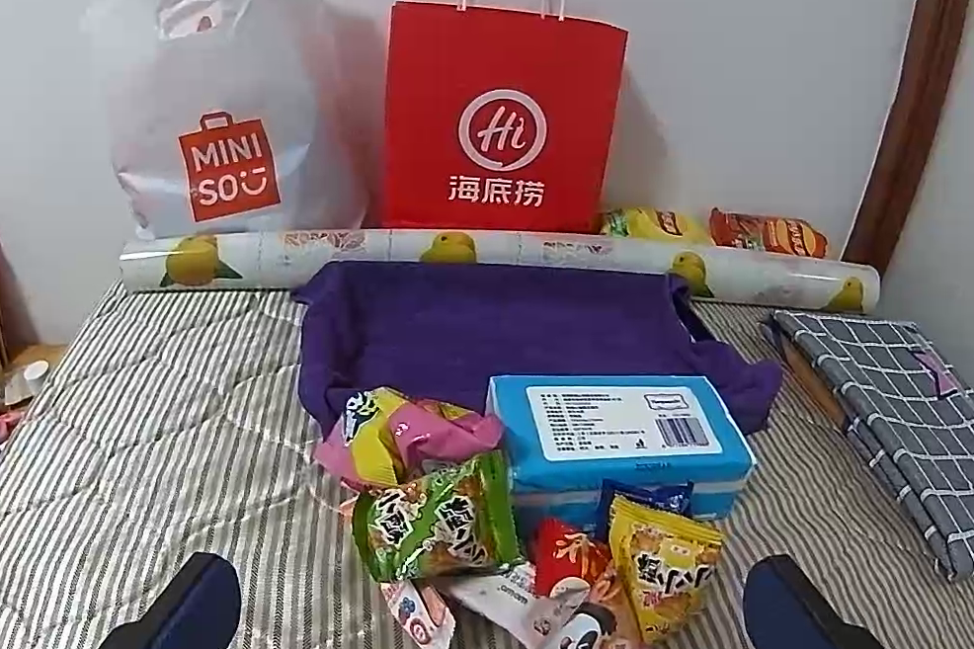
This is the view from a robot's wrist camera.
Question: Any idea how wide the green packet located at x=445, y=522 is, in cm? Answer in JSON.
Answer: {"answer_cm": 4.7}

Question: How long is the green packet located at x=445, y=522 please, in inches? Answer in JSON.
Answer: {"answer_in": 3.0}

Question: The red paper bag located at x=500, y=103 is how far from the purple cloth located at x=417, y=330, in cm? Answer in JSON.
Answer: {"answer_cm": 23.1}

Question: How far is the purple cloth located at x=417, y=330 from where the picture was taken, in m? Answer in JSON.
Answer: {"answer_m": 0.519}

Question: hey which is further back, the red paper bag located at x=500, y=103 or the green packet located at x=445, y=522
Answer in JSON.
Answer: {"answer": "red paper bag"}

